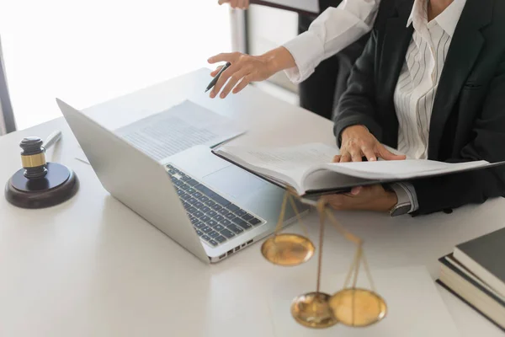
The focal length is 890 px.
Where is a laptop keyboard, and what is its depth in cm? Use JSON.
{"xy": [211, 210], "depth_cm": 130.3}
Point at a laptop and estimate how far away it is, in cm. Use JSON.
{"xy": [184, 191], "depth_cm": 135.1}
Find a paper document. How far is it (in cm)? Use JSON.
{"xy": [179, 131], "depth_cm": 156.2}
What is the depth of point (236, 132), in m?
1.563
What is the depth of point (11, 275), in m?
1.208
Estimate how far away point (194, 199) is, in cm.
132.8
